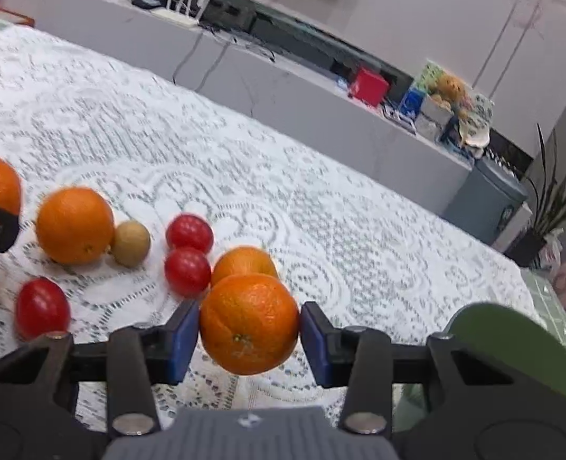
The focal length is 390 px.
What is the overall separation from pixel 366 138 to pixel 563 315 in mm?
1133

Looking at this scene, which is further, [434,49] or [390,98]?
[390,98]

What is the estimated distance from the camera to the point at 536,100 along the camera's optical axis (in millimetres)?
1522

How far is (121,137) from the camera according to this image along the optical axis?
347 millimetres

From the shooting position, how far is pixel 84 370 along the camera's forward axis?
0.277 feet

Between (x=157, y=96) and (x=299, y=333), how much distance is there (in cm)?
40.6

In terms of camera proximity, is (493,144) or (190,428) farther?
(493,144)

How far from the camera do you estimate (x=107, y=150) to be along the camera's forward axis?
1.044 feet

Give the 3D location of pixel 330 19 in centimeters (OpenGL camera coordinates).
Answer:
(21.9, 89.4, -152.1)

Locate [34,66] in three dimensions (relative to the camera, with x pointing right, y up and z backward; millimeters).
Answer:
(-305, 202, -389)

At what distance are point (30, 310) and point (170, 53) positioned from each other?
152.0 cm

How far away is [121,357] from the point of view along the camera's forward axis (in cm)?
8.2

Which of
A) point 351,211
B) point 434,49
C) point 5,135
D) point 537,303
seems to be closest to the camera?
point 5,135

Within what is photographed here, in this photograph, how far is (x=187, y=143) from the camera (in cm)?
39.0

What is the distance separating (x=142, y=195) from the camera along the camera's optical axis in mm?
293

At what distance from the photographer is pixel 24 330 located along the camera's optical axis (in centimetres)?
15.1

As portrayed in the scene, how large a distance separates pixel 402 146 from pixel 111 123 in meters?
1.33

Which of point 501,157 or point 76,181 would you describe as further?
point 501,157

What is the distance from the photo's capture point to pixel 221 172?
0.37 meters

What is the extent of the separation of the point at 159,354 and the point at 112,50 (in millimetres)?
1710

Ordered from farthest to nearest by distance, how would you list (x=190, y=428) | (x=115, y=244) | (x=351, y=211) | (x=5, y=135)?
(x=351, y=211), (x=5, y=135), (x=115, y=244), (x=190, y=428)

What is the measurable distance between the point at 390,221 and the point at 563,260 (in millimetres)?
2098

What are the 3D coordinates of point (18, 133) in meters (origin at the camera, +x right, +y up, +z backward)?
(-0.224, 0.081, -0.277)
